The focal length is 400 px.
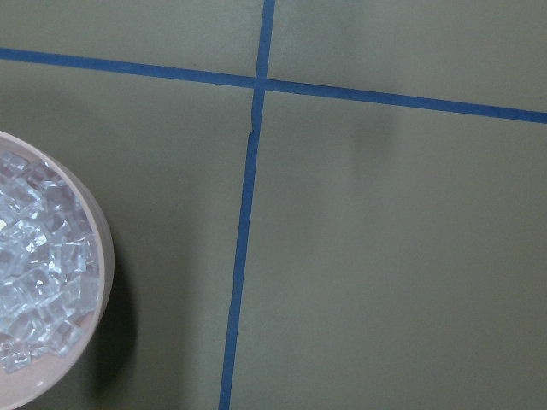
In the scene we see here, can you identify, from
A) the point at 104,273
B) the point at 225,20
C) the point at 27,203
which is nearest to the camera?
the point at 104,273

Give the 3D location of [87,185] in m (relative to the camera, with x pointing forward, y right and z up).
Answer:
(0.358, -0.169, 0.016)

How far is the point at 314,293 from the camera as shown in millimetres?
368

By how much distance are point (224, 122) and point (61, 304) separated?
0.200m

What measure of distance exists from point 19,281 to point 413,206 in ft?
1.102

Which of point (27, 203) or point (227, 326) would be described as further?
point (227, 326)

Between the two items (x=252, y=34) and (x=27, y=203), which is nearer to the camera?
(x=27, y=203)

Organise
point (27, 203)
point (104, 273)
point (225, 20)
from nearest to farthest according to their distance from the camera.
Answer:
1. point (104, 273)
2. point (27, 203)
3. point (225, 20)

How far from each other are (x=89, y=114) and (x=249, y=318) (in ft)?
0.773

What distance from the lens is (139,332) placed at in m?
0.364

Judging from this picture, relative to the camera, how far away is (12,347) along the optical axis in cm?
31.0

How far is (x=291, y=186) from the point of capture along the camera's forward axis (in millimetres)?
364

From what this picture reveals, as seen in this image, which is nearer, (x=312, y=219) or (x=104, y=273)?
(x=104, y=273)

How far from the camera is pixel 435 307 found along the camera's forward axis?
372 millimetres

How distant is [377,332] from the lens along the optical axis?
0.372 m

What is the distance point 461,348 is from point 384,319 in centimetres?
8.0

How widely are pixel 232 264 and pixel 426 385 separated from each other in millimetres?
218

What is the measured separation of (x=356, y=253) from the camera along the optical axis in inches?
14.50

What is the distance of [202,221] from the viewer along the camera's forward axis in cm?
36.2

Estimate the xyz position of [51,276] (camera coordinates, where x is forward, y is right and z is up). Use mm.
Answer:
(303, -171, -56)

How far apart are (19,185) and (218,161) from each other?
158 millimetres

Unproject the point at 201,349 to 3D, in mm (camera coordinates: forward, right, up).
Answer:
(367, -68, -136)

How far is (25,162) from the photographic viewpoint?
0.306 m
